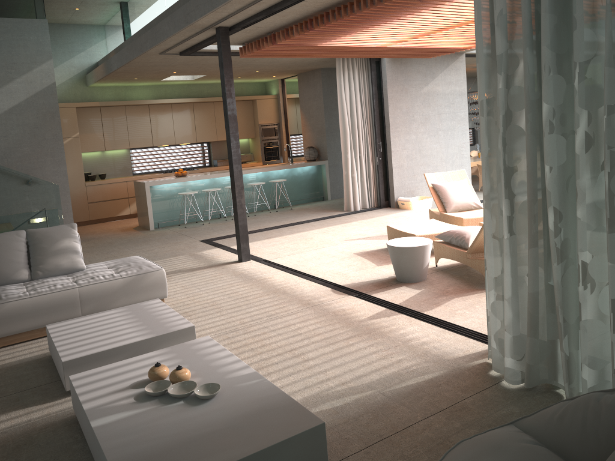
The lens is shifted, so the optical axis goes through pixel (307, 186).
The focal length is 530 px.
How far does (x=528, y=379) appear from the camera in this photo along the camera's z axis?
3.06 metres

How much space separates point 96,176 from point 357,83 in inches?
243

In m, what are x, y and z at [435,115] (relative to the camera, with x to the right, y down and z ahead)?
(2.57, -1.42, 10.70)

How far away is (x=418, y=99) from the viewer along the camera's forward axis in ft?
34.2

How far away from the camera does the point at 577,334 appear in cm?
292

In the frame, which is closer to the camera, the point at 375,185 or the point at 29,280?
the point at 29,280

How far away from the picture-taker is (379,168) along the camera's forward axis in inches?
404

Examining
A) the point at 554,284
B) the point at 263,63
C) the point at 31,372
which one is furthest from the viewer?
the point at 263,63

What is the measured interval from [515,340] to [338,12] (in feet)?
13.0

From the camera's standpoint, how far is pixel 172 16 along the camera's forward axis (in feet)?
21.9

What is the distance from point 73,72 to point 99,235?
3.96 m

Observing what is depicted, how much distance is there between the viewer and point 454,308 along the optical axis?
4570mm

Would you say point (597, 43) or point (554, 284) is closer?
point (597, 43)

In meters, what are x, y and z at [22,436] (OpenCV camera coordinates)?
(-1.63, 1.43, 3.03)

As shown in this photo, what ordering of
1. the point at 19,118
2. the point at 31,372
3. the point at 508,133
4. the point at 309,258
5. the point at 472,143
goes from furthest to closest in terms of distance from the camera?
1. the point at 472,143
2. the point at 19,118
3. the point at 309,258
4. the point at 31,372
5. the point at 508,133

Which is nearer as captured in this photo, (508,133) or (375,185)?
(508,133)

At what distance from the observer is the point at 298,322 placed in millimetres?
4495

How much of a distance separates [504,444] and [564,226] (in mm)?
1390

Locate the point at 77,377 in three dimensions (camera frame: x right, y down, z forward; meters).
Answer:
(-1.38, 1.15, 3.18)

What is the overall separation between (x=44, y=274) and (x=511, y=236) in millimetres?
4295

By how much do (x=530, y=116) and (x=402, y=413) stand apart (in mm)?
1777

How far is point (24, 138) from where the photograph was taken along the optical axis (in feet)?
28.6

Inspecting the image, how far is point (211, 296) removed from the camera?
17.8 ft
